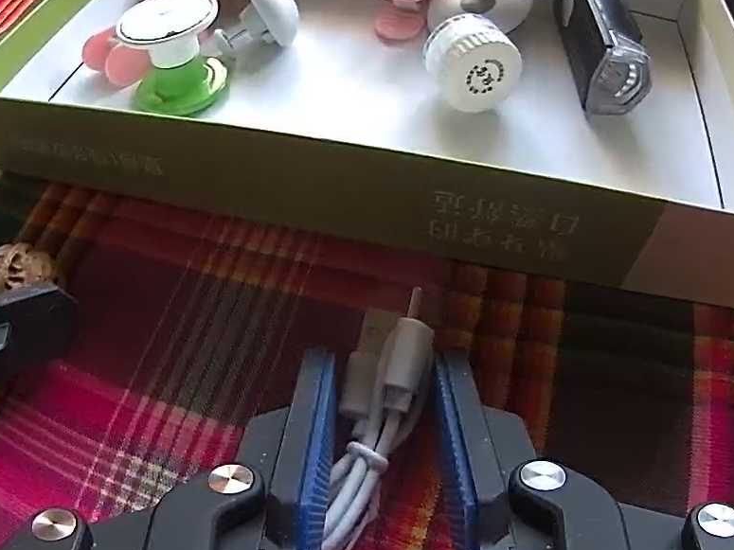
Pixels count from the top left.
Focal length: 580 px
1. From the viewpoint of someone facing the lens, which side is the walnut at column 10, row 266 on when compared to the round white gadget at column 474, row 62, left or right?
right
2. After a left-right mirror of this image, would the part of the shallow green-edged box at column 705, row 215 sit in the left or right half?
left
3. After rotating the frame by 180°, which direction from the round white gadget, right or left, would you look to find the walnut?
right
